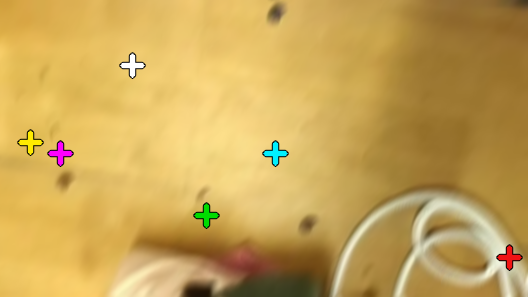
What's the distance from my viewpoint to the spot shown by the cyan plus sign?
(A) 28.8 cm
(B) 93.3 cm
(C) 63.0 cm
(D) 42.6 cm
D
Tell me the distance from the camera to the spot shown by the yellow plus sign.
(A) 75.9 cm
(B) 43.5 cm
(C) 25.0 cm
B
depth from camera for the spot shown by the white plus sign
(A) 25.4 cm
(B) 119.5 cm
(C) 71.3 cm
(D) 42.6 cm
D
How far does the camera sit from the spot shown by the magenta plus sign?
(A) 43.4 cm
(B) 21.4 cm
A
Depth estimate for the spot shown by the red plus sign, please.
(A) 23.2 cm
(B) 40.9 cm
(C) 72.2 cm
B
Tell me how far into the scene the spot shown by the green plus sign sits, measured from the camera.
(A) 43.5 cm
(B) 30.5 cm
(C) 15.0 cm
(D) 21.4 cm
A
